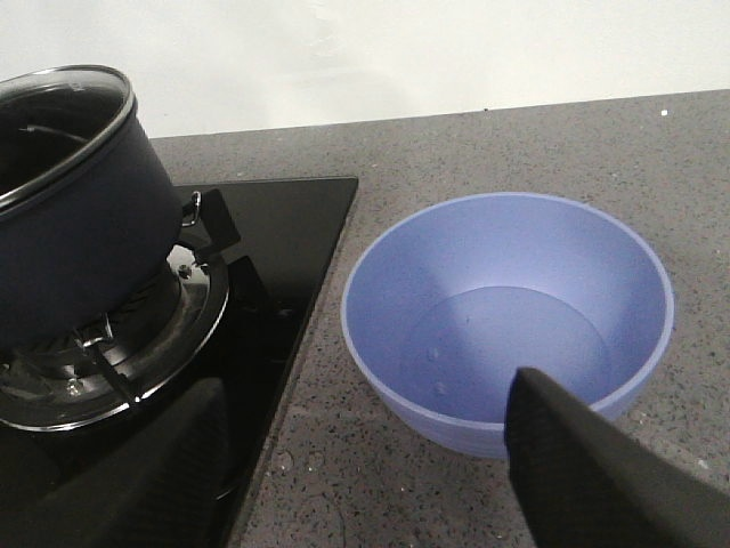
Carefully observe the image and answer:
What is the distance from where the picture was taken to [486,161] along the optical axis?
1.537ft

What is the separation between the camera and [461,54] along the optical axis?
1.689ft

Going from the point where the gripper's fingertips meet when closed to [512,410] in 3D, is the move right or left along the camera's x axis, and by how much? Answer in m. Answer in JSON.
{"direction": "right", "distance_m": 0.027}

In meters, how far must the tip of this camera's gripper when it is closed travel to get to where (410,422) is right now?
0.137

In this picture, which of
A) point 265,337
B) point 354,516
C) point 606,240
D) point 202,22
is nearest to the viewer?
point 354,516

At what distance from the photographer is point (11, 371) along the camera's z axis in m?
0.368

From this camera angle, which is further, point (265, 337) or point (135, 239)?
point (265, 337)

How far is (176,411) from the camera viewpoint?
0.315ft

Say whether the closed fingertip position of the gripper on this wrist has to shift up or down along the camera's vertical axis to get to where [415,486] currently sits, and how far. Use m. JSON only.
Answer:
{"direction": "down", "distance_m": 0.078}

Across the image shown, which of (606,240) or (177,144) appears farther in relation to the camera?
(177,144)

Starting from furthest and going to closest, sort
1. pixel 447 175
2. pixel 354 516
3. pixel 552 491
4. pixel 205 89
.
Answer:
pixel 205 89 → pixel 447 175 → pixel 354 516 → pixel 552 491

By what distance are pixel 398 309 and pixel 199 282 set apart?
0.166 m

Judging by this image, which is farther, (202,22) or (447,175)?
(202,22)

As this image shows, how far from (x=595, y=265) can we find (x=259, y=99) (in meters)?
0.405

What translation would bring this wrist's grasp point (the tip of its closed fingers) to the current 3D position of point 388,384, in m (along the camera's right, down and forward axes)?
(0.009, 0.030, 0.167)

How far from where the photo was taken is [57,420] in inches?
13.13

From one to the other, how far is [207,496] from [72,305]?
0.763 ft

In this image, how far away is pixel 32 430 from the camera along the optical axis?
34.0 centimetres

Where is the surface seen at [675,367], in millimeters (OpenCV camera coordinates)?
(160, 55, 295)

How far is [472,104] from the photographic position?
21.52 inches

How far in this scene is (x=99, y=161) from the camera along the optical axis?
0.931 ft

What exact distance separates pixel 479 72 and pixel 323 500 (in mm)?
404

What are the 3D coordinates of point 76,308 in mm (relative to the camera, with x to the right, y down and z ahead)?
(-154, 25, 296)

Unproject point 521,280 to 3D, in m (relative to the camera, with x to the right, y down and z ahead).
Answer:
(0.091, 0.011, 0.334)

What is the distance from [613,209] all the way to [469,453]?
23.5 centimetres

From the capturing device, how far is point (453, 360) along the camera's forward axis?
0.312 meters

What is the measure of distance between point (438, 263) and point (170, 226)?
165mm
